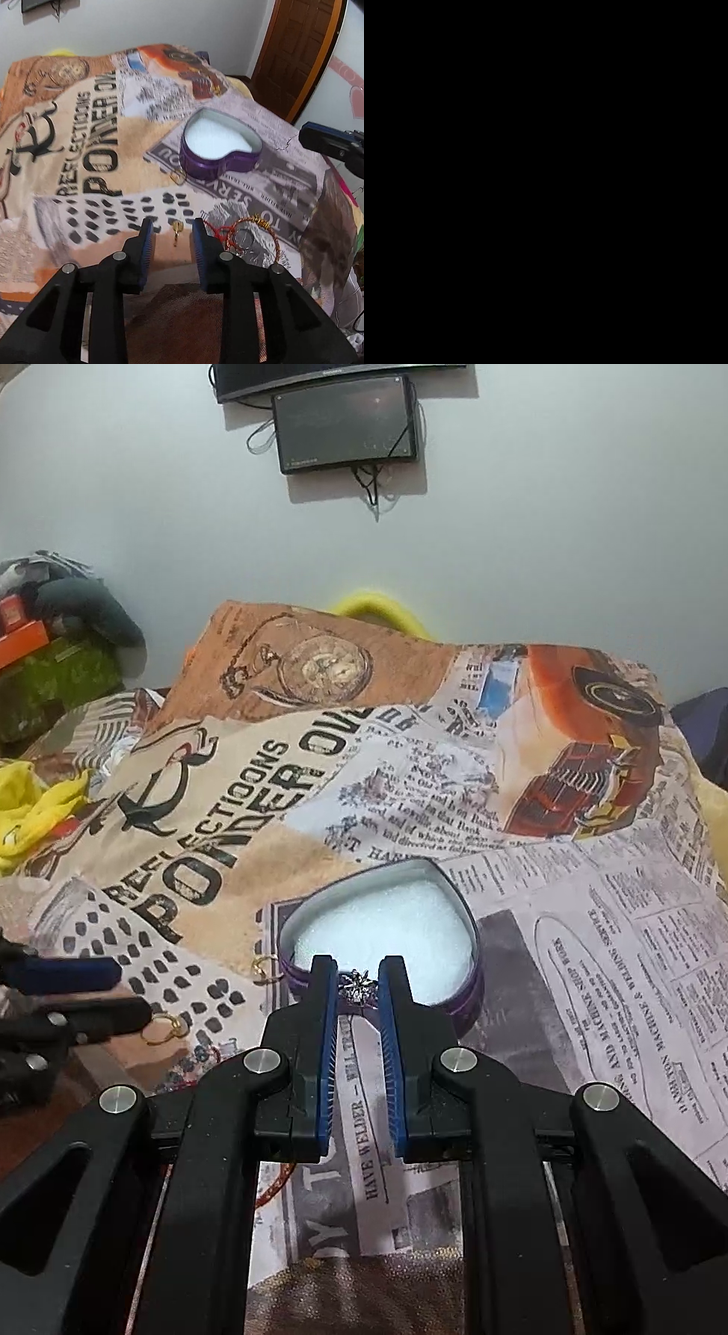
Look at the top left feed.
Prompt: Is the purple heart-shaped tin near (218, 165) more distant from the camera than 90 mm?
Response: Yep.

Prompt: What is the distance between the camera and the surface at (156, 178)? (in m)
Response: 0.183 m.

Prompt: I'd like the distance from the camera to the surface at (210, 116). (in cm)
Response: 23.1 cm.

